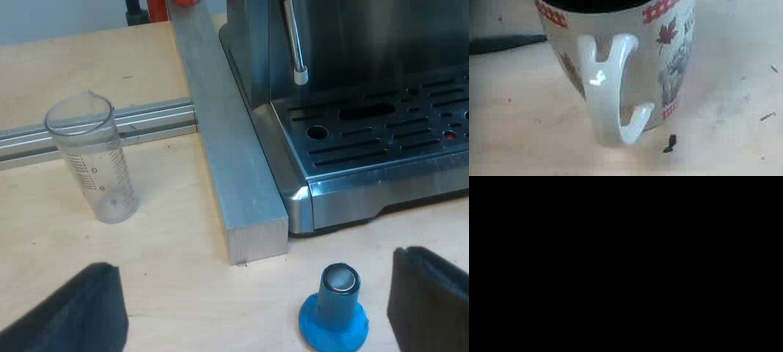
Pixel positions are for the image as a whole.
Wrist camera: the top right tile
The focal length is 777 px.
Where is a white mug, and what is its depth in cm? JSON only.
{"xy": [616, 17], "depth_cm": 36.2}
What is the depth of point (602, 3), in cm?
43.4
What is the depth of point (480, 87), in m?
0.491
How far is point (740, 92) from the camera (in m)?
0.454
